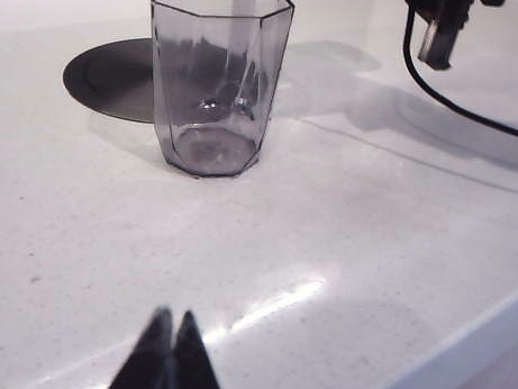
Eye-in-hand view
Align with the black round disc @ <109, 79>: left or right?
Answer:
From what I can see, left.
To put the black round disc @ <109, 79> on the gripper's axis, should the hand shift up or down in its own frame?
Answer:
Shift down.
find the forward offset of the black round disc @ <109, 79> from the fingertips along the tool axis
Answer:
Around 0.312 m to go.
